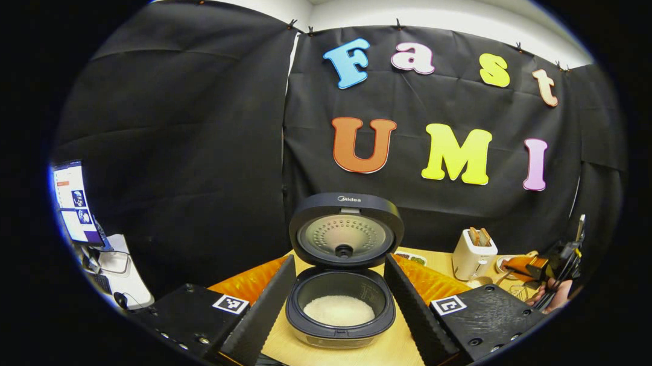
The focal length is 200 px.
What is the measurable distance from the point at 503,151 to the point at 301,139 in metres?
1.065

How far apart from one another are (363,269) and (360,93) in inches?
34.80

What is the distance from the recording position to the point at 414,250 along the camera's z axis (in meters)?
0.729

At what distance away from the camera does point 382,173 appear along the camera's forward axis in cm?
88.7

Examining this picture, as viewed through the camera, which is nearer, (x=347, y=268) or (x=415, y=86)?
(x=347, y=268)

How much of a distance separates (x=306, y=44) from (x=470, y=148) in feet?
3.866

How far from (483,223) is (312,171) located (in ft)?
3.141

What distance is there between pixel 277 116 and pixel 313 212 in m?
0.831

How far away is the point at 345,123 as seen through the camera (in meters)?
0.918

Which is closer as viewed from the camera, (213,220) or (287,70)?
(213,220)

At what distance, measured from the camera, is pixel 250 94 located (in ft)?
2.618

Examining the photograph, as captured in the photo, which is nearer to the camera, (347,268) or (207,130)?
(347,268)

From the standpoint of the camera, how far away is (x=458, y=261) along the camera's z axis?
53.0 cm

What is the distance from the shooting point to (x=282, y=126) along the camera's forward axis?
3.429 feet

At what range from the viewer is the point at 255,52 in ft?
2.368

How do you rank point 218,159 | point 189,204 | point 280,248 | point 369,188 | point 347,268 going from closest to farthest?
1. point 347,268
2. point 189,204
3. point 218,159
4. point 369,188
5. point 280,248

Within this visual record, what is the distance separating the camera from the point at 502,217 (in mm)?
645

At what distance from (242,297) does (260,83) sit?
40.39 inches

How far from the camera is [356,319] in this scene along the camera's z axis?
1.109 feet

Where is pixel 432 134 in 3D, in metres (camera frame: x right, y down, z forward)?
(0.485, -0.251, 0.757)

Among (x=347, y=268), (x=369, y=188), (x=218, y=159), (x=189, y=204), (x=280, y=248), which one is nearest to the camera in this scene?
(x=347, y=268)

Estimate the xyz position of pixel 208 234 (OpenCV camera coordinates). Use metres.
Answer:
(-0.553, 0.274, 0.745)

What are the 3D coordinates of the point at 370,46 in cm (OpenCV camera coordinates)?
(21.8, -84.9, 77.9)
